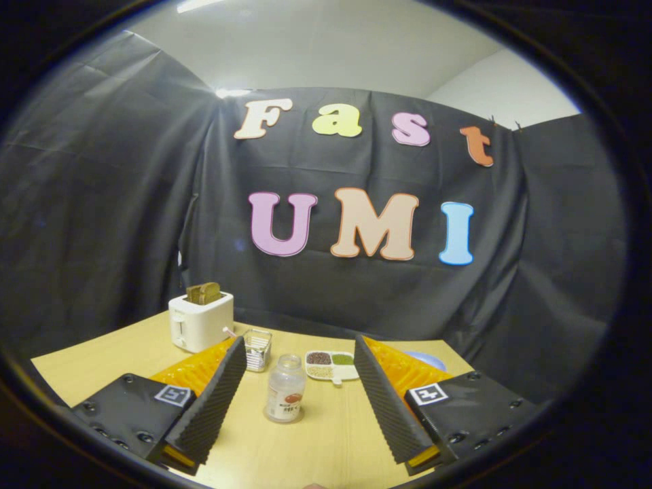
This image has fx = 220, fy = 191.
farther from lens, the spot at (140,140) or the spot at (253,407):
The spot at (140,140)
depth to the spot at (191,129):
0.873 m
range to the spot at (159,134):
0.692 m
